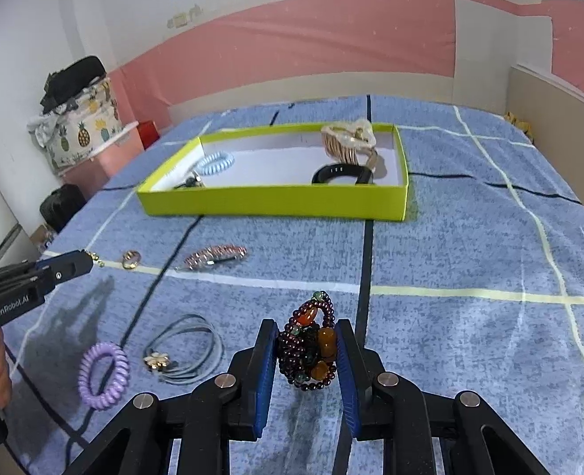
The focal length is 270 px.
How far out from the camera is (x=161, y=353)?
0.155 m

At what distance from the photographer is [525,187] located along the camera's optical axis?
0.746ft

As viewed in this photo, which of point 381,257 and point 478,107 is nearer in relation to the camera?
point 381,257

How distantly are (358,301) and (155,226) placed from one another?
0.728ft

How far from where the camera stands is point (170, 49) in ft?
4.206

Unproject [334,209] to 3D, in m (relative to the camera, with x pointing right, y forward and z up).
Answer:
(0.034, 0.222, 0.023)

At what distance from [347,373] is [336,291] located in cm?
9.6

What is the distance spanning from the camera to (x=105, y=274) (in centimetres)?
22.7

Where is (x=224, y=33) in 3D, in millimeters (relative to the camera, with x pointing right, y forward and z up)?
(-385, 1179, 1147)

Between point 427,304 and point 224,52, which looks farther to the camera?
point 224,52

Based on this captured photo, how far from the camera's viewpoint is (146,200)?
273 mm

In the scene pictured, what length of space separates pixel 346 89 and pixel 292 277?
137.1cm

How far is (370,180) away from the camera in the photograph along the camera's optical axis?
23.7 cm

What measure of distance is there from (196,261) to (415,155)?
270 mm

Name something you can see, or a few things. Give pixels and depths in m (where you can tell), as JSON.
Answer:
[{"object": "purple spiral hair tie", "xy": [103, 375]}, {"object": "black band", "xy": [339, 170]}, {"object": "flower charm", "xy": [157, 362], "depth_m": 0.135}, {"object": "pale blue spiral hair tie", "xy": [215, 163]}, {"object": "shallow yellow-green cardboard box", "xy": [270, 202], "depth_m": 0.232}, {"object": "pink rhinestone hair clip", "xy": [212, 257], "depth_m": 0.211}]

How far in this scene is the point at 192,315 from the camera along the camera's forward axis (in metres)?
0.175

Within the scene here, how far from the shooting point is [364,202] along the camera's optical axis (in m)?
0.209

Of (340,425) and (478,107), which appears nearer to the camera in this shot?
(340,425)
